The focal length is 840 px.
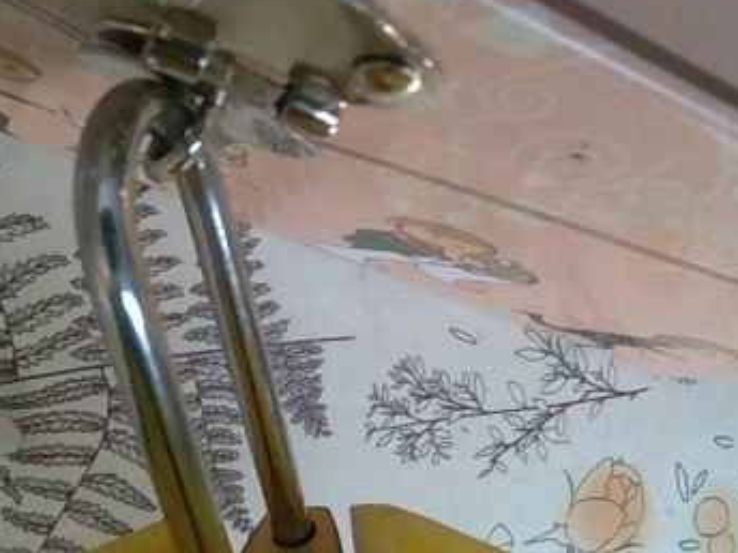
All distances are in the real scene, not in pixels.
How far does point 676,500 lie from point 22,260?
5.06 inches

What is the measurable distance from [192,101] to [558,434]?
0.113 meters

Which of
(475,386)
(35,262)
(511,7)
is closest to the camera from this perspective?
(511,7)

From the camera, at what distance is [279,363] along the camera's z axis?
13.3 centimetres

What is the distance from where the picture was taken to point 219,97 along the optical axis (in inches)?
2.47

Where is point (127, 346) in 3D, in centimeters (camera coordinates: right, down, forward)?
(-1.6, 0.5, 5.6)

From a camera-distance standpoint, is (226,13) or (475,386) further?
(475,386)

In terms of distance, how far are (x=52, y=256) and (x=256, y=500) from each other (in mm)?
49

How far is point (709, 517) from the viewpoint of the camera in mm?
172

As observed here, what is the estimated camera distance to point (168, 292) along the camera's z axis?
125 millimetres

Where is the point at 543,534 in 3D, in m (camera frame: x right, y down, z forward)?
(0.031, 0.046, 0.154)

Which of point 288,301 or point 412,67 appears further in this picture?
point 288,301

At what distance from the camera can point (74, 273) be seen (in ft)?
0.391

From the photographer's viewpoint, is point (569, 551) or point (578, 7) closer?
point (578, 7)

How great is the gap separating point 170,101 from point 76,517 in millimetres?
78

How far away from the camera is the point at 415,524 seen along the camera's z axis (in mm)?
87

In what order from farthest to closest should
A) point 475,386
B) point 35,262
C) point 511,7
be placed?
point 475,386 → point 35,262 → point 511,7

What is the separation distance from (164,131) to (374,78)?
0.056ft

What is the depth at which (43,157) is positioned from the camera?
4.64 inches

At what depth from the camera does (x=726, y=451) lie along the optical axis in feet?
0.574

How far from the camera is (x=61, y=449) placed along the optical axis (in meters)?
0.117

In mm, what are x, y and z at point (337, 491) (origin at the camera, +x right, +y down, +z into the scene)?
(-5, 35, 136)
